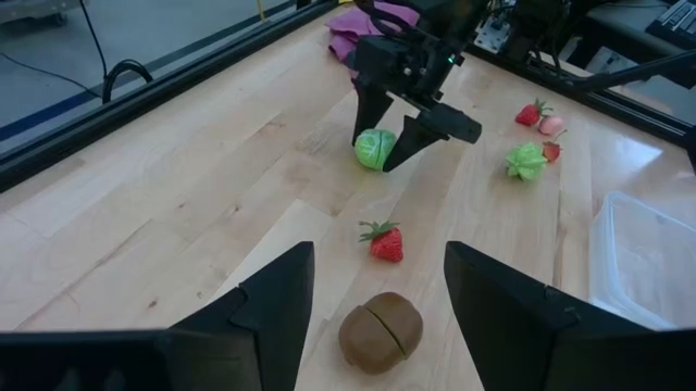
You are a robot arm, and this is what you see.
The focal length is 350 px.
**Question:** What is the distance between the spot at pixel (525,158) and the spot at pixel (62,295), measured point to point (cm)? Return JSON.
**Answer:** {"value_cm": 50.5}

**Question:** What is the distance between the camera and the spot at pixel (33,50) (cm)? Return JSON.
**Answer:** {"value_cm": 168.7}

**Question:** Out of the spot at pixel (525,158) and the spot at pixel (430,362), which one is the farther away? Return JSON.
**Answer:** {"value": "spot at pixel (525,158)"}

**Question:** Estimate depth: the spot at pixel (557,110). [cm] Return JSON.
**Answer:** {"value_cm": 64.0}

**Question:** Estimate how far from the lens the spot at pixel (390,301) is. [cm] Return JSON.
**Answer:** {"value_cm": 27.5}

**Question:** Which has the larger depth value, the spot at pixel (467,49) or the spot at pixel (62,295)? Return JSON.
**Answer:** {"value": "spot at pixel (467,49)"}

